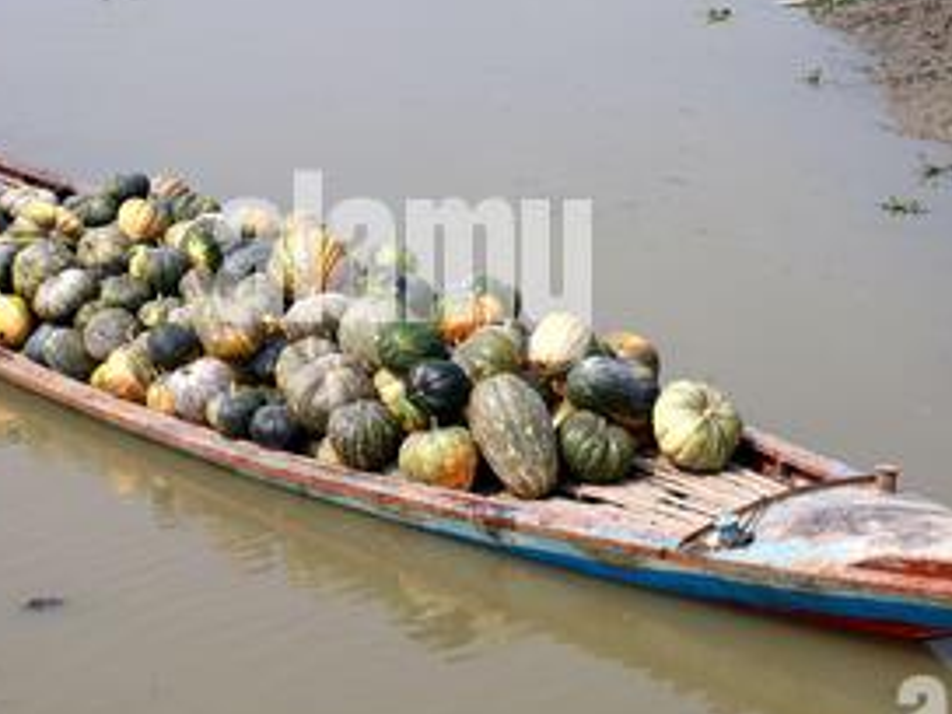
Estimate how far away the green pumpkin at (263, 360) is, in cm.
951.2
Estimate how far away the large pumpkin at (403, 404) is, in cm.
882.0
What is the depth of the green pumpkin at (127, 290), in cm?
1020.3
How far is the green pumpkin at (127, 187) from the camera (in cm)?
1139.8
